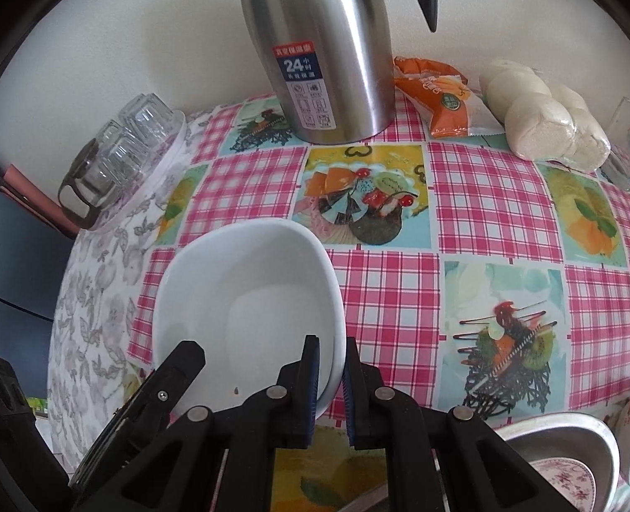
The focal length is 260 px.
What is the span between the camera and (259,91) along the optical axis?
0.35m

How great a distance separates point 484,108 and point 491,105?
2.6 cm

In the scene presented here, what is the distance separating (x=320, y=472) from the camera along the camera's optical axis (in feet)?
0.42

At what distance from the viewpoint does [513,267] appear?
15.2 cm

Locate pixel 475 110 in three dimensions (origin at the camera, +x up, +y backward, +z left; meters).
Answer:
(0.148, -0.185, -0.155)

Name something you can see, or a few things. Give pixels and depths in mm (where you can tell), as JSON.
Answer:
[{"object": "glass teapot", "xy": [121, 149]}, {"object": "floral plate", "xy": [566, 486]}, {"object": "metal bowl", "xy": [571, 436]}, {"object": "steel thermos jug", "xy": [325, 57], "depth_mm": 159}, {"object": "white squarish bowl", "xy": [247, 303], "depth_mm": 167}, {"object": "glass mug", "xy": [629, 145]}]

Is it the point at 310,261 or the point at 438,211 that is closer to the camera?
the point at 310,261

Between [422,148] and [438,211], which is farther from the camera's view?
[422,148]

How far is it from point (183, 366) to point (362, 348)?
0.370 ft

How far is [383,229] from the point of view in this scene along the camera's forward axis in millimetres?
192

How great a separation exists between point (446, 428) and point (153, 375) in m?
0.13

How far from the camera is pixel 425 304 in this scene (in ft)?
0.53

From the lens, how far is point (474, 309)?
15.0 cm

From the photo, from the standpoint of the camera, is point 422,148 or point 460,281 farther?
point 422,148

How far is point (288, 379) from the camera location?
8.7cm

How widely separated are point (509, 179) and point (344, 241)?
6.64 inches

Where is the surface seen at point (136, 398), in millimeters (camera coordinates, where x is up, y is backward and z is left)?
(-61, -80, 81)

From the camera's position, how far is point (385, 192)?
205 mm
